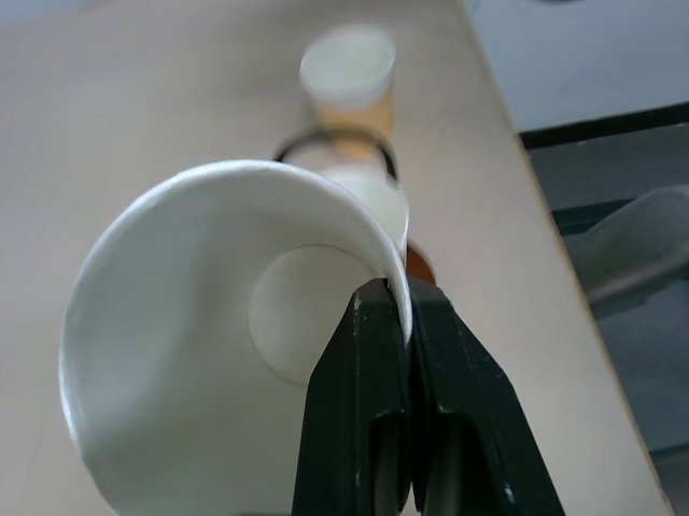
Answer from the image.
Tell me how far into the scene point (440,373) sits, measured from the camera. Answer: 6.2 centimetres.
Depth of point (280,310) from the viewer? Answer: 14.4 centimetres.
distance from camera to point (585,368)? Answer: 26.7 centimetres.
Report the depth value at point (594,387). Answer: 26.1 centimetres.
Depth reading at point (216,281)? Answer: 12.3 centimetres.
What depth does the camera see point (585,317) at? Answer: 28.1 centimetres.
